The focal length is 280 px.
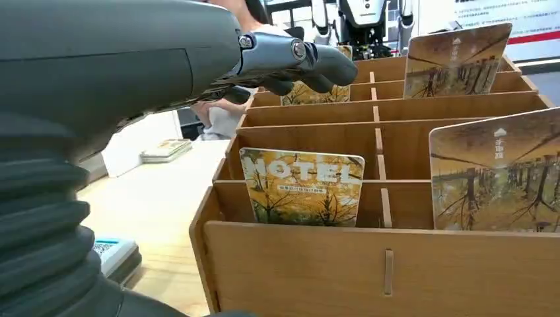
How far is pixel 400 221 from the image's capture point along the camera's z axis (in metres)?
0.16

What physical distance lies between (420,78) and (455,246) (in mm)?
117

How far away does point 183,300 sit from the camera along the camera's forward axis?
0.20 meters

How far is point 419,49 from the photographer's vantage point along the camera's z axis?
0.18 meters

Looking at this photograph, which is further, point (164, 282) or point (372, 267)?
point (164, 282)

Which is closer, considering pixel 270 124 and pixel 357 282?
pixel 357 282

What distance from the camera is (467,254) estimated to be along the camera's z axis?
0.408ft

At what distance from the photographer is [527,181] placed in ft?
0.42

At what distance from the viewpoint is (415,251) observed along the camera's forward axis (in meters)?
0.13

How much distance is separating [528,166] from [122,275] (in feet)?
0.86

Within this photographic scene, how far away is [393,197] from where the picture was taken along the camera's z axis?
152mm

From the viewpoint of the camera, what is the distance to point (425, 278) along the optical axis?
13.4 centimetres

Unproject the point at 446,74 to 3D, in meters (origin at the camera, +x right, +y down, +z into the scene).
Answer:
(0.109, -0.058, 0.188)

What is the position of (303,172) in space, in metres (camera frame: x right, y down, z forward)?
(0.009, 0.006, 0.131)

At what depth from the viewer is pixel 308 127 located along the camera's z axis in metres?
0.20

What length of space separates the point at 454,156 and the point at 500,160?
0.065ft

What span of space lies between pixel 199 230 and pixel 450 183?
0.13 m

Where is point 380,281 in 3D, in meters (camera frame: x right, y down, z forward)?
(0.048, 0.060, 0.140)

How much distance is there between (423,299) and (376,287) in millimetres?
23

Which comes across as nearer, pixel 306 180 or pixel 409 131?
pixel 306 180
